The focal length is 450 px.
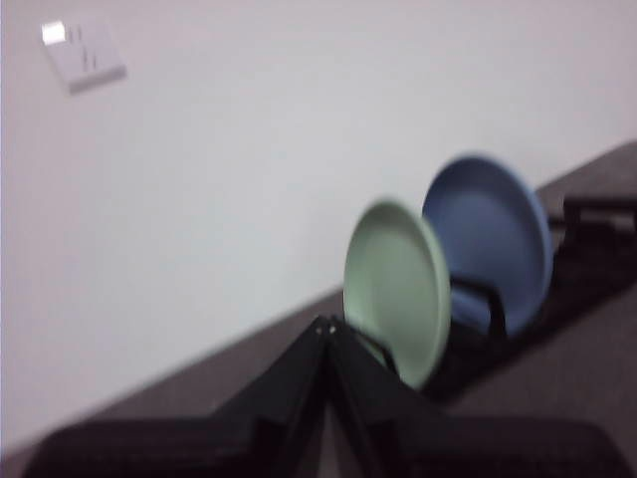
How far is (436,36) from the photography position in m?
0.850

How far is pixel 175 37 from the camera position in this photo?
70.0 centimetres

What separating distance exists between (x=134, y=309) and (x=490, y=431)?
2.414 ft

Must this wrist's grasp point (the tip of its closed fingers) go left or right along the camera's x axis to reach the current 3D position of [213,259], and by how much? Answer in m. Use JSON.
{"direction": "left", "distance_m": 0.186}

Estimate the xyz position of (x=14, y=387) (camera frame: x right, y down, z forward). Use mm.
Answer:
(-460, 219, 668)

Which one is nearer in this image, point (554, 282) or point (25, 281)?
point (554, 282)

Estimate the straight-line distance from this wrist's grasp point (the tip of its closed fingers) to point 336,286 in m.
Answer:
0.697

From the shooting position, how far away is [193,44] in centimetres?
71.0

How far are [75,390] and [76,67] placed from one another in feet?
1.587

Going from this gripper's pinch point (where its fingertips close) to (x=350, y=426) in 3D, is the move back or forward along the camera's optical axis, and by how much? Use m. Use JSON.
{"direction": "back", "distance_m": 0.045}

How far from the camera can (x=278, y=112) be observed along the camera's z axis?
763 millimetres

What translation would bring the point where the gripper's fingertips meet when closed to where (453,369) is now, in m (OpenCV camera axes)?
(0.121, 0.097, 0.298)

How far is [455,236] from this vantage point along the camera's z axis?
0.533 meters

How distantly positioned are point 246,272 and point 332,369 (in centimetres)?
67.6

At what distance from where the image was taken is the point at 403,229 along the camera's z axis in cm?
45.4

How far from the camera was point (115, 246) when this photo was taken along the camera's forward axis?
694mm

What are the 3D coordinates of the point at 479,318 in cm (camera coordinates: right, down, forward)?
(16.6, 8.5, 49.2)

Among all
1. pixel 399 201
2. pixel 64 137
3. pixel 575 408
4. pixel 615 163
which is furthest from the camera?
pixel 615 163

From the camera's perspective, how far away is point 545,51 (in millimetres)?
931

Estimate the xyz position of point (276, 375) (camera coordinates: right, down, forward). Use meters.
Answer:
(-0.010, 0.028, 0.094)

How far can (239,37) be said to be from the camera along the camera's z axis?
73.3cm

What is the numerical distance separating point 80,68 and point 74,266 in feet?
0.950

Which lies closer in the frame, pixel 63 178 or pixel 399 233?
pixel 399 233

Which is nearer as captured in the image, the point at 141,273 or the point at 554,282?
the point at 554,282

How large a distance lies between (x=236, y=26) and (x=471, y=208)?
0.487 m

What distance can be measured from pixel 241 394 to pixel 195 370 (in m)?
0.667

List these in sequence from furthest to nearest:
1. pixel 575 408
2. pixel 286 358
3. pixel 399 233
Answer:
pixel 399 233 → pixel 575 408 → pixel 286 358
